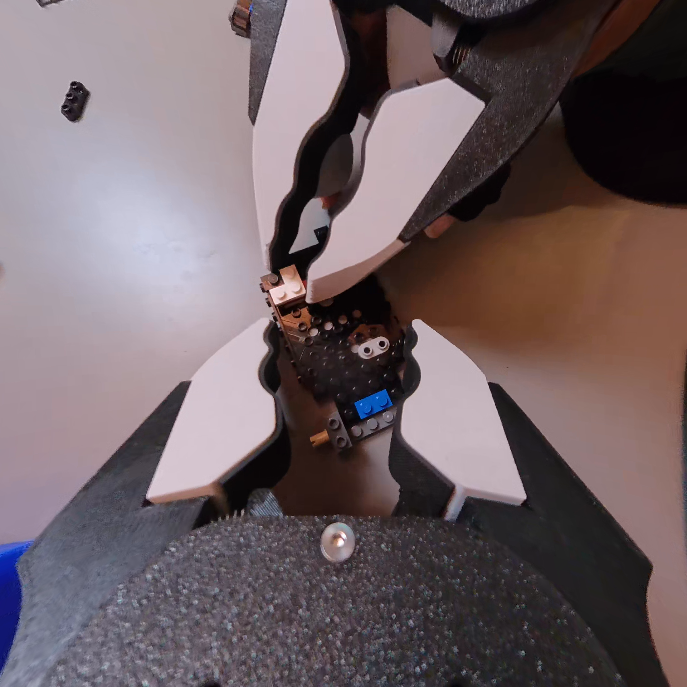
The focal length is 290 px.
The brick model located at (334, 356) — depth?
0.139 m
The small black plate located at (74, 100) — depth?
0.165 m
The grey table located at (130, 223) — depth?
0.155 m
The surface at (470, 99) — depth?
0.077 m
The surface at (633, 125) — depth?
0.156 m
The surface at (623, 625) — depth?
0.044 m
